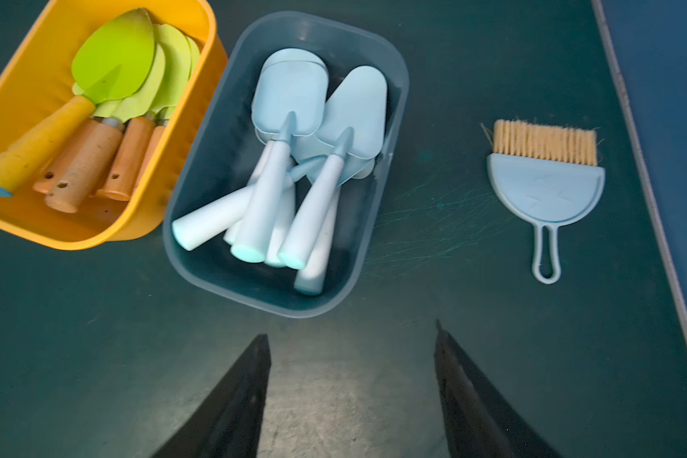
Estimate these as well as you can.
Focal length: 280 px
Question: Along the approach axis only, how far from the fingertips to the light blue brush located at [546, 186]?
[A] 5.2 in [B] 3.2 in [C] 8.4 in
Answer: [C]

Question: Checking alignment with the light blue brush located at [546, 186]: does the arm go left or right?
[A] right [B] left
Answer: [A]

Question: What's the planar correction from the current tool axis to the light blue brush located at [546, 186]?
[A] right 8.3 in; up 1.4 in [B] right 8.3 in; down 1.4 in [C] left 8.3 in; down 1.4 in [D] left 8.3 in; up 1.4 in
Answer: [B]

